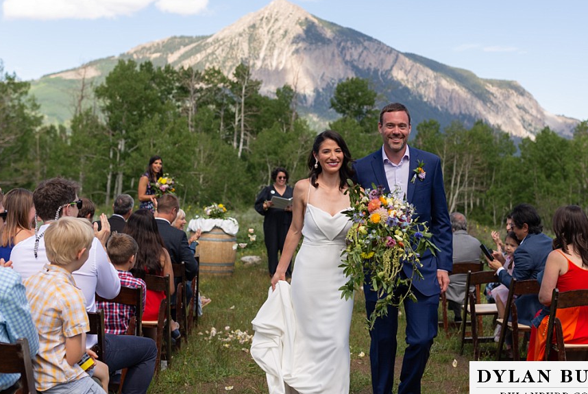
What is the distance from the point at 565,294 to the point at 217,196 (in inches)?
1571

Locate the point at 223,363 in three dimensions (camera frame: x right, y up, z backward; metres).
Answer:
(-0.73, -1.72, -6.76)

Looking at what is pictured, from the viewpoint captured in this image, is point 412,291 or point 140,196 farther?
point 140,196

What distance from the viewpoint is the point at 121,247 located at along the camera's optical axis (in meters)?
5.65

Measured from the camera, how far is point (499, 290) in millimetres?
7195

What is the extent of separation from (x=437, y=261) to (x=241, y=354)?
10.4ft

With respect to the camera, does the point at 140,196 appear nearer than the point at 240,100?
Yes

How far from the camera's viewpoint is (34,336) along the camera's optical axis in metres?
3.37

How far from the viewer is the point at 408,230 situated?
4.65 meters

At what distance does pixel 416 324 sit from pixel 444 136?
76568mm

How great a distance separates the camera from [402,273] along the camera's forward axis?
4.80 meters

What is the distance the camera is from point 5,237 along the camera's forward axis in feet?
18.0

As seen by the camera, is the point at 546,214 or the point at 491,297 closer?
the point at 491,297

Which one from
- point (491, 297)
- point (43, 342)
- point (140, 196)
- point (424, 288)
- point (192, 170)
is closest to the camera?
point (43, 342)

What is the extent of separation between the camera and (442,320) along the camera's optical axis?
30.2ft

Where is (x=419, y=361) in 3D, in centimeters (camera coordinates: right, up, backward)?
(91, -120, -475)

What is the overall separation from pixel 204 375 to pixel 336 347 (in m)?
1.80

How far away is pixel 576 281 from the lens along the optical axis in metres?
5.37

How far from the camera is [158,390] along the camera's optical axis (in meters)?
5.91

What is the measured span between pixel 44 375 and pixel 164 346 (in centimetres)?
339

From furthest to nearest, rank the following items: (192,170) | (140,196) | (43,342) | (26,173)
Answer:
(26,173)
(192,170)
(140,196)
(43,342)

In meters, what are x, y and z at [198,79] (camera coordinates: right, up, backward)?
(-9.62, 11.79, -65.54)

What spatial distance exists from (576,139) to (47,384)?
7290 centimetres
